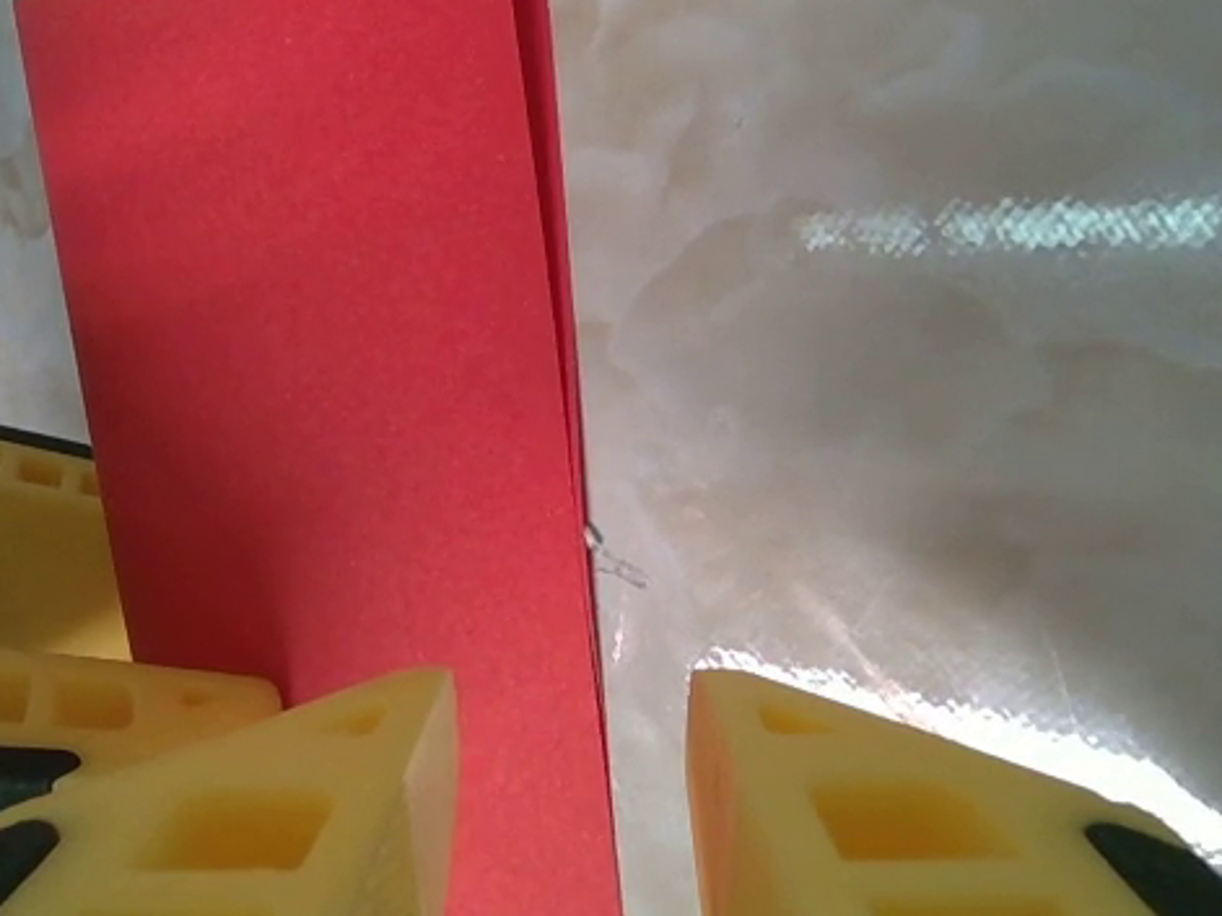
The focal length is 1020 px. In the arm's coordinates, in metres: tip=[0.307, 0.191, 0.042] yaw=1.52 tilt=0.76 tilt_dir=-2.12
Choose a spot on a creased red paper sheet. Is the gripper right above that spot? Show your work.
Creased red paper sheet: pixel (284, 118)
Where the gripper would land: (758, 606)
Error right in the picture ≈ -0.059 m
Error up in the picture ≈ 0.058 m
Picture right, in the arm's axes = (cos(yaw), sin(yaw)) = (cos(1.52), sin(1.52)) = (0.051, 0.999)
Picture up, in the arm's axes = (-sin(yaw), cos(yaw)) = (-0.999, 0.051)
Move = error right × picture right + error up × picture up = -0.059 × (0.051, 0.999) + 0.058 × (-0.999, 0.051) = (-0.061, -0.056) m
Target = tip + move = (0.307, 0.191) + (-0.061, -0.056) = (0.246, 0.135) m
Length of the move = √((-0.061)² + (-0.056)²) = 0.083 m
Lined up (within 0.02 m)? 0.083 ≥ 0.02, so no
